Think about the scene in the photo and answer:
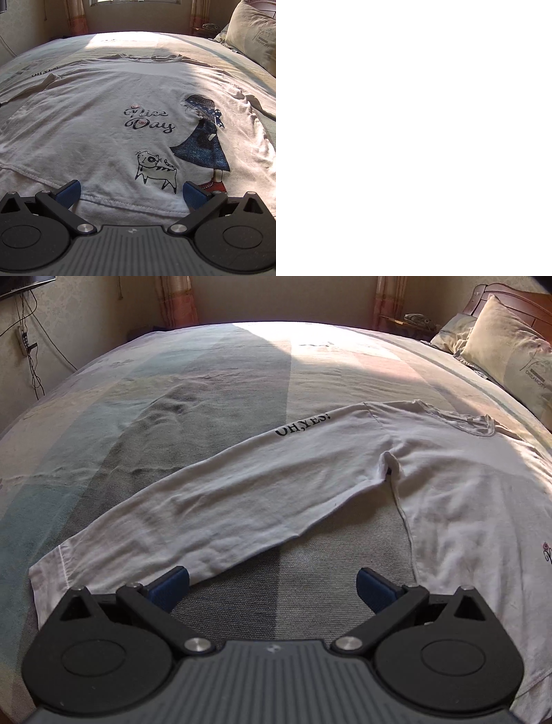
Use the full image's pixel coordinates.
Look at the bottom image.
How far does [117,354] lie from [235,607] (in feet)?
3.786

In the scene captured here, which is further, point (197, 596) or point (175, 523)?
point (175, 523)

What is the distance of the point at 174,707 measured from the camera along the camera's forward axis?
0.123 ft

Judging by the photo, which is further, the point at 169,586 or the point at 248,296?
the point at 248,296

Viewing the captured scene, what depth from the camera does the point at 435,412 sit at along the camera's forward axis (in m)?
0.380

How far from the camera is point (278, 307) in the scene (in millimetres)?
1778

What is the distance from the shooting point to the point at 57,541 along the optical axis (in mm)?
200

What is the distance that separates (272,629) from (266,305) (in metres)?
2.483

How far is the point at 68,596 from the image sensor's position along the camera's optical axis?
70mm

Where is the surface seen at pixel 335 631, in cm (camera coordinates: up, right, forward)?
(-8.4, 4.2, 15.8)

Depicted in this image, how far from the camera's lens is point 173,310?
1.621 metres

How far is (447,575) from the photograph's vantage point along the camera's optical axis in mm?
177

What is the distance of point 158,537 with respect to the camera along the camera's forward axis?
20.6cm

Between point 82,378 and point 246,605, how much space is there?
93.6cm

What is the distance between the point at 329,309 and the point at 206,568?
2470mm

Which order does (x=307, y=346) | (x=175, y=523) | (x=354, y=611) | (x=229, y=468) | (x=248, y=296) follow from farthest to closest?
1. (x=248, y=296)
2. (x=307, y=346)
3. (x=229, y=468)
4. (x=175, y=523)
5. (x=354, y=611)

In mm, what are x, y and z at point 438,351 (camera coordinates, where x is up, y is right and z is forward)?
(855, 896, 985)
